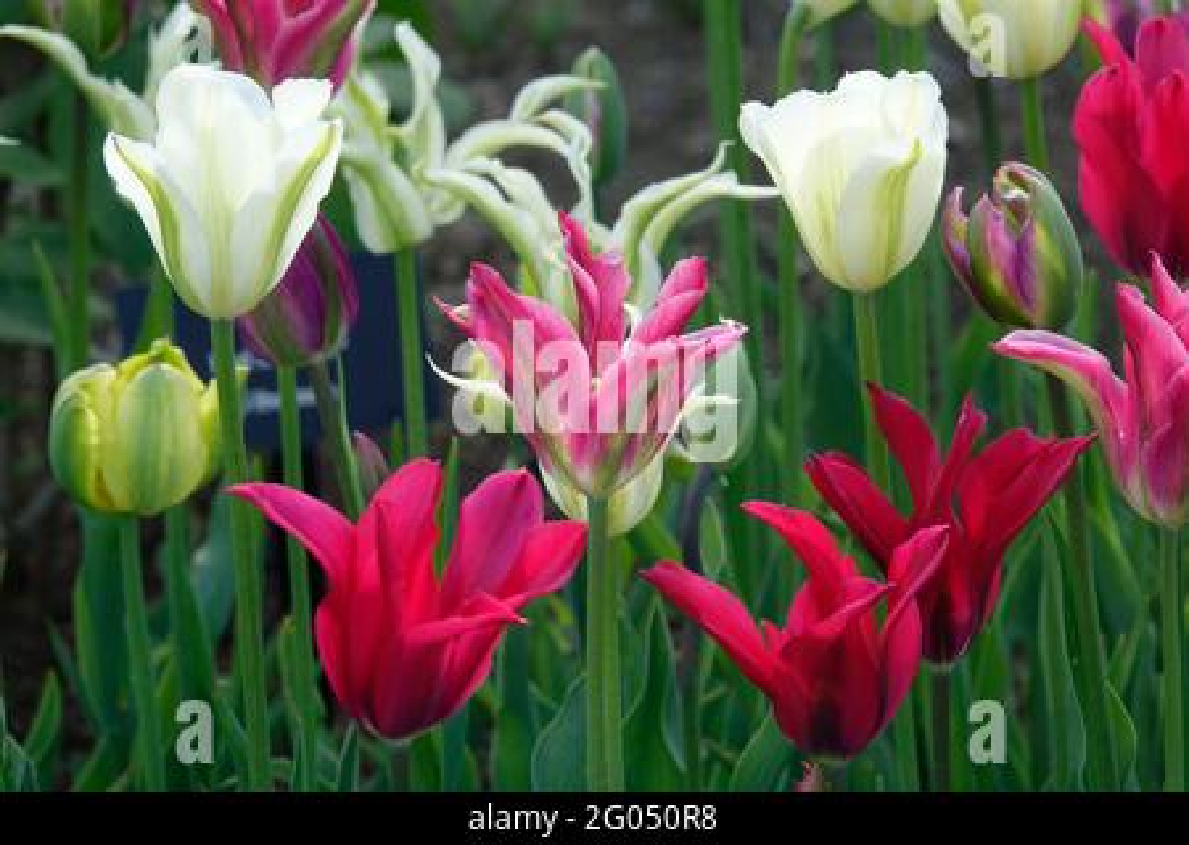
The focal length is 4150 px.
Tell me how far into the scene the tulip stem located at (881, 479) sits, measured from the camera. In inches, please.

about 51.3in

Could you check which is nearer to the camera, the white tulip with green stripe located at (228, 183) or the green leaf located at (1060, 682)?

the white tulip with green stripe

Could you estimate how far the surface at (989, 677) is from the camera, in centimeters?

about 153.3cm

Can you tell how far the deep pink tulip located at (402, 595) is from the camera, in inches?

about 45.4in

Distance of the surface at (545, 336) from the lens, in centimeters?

about 112.0cm

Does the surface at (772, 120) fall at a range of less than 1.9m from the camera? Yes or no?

yes

